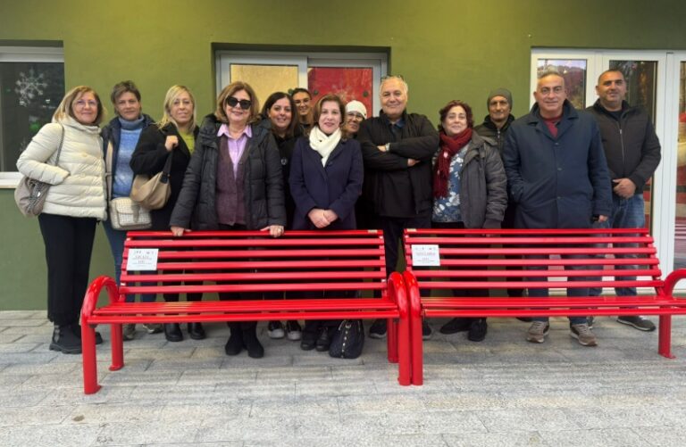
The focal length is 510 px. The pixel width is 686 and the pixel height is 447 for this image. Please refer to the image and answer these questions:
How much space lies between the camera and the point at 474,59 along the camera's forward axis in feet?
16.5

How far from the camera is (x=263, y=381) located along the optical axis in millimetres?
3180

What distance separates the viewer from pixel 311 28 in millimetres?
4891

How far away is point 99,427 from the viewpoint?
2.59m

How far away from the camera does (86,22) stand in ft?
15.6

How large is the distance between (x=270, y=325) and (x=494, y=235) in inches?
76.2

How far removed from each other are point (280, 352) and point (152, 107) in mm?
2744

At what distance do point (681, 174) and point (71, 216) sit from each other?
236 inches

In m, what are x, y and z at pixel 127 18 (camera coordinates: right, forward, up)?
(-2.04, 4.78, 1.94)

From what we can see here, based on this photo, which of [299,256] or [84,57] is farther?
[84,57]

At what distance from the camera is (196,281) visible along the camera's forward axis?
3.97m

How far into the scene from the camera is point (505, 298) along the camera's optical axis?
338 cm

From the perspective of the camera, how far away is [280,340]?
4.07 metres

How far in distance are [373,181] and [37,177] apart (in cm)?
245

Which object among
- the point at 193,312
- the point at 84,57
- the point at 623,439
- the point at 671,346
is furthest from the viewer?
the point at 84,57

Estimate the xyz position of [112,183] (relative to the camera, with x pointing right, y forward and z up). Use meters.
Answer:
(-1.80, 3.95, 0.31)

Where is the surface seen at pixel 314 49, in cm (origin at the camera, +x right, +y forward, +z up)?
(-28, 505, 174)

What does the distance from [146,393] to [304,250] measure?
1.34 metres

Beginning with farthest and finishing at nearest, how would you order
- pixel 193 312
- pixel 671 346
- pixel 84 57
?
pixel 84 57 → pixel 671 346 → pixel 193 312

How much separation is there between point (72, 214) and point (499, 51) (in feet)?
13.5

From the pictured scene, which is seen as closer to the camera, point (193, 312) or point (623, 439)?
point (623, 439)

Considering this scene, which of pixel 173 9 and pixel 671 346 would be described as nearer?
pixel 671 346

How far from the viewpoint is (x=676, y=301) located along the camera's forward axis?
331 cm
